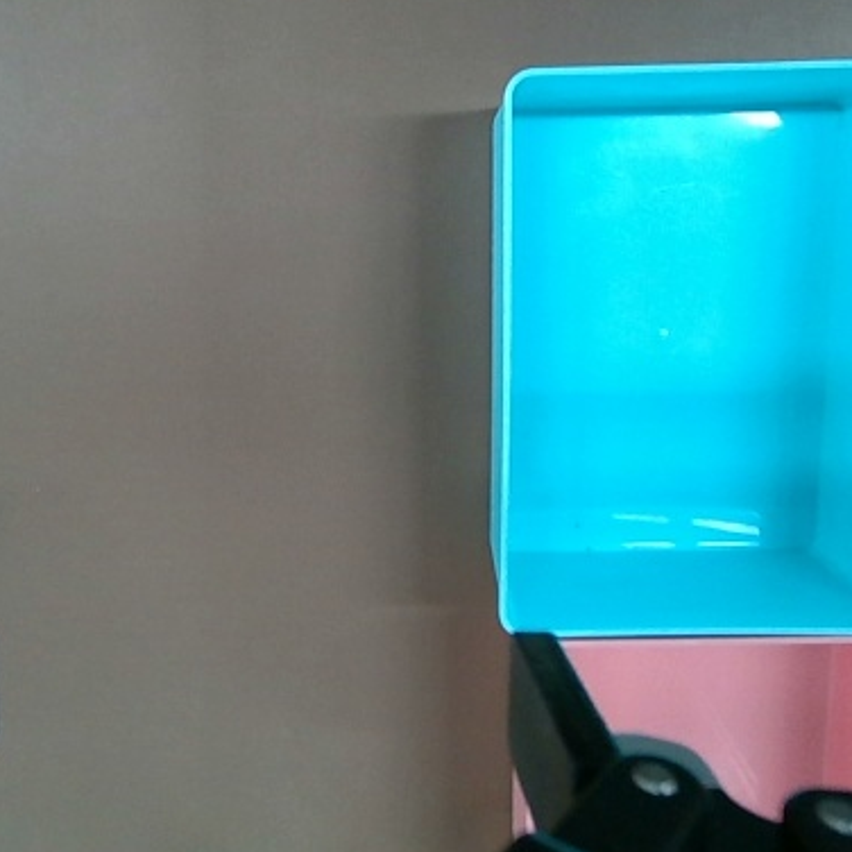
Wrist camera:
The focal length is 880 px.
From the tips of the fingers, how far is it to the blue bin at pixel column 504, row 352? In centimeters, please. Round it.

Measured from the fingertips, the blue bin at pixel column 504, row 352 is 34 centimeters away.

